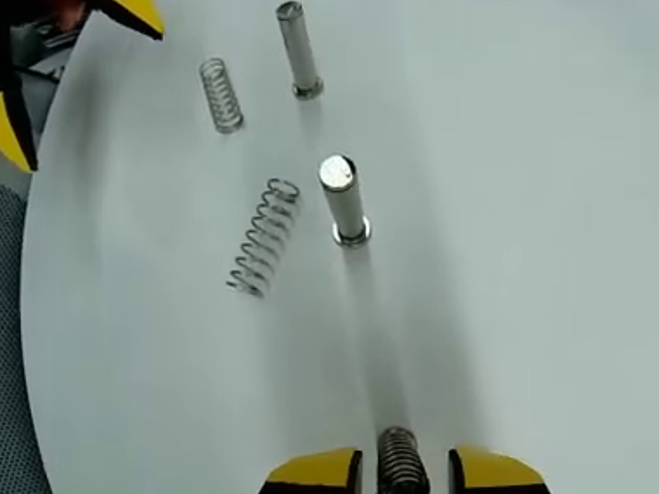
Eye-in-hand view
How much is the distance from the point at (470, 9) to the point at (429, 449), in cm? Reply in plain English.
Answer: distance from the point at (470, 9) to the point at (429, 449) is roughly 26.5 cm
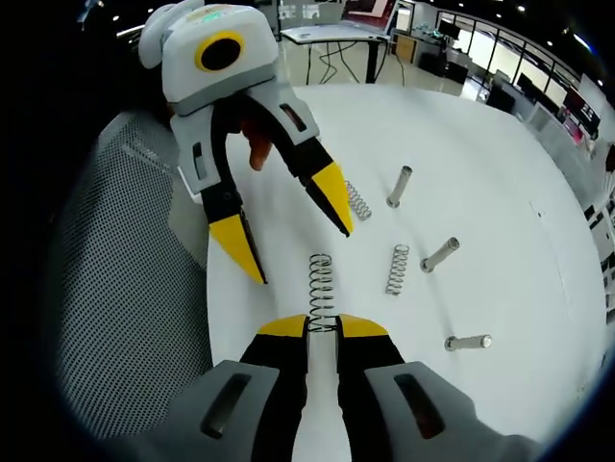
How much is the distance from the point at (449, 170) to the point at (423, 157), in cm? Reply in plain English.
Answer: distance from the point at (449, 170) to the point at (423, 157) is roughly 5.0 cm
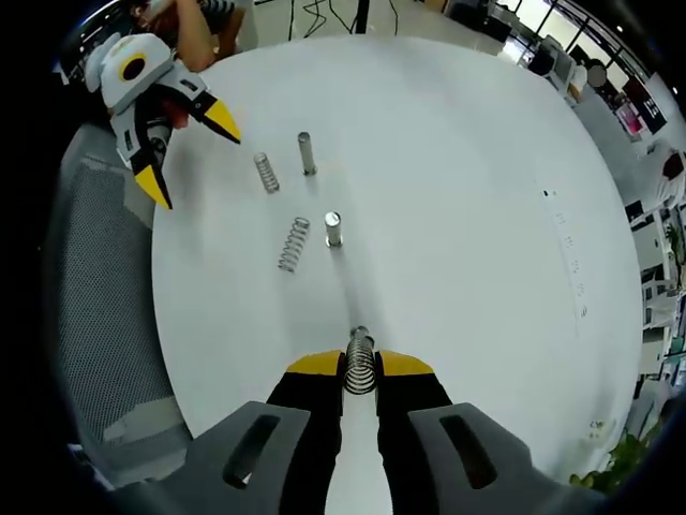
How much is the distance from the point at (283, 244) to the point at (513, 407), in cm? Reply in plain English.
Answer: distance from the point at (283, 244) to the point at (513, 407) is roughly 34.5 cm
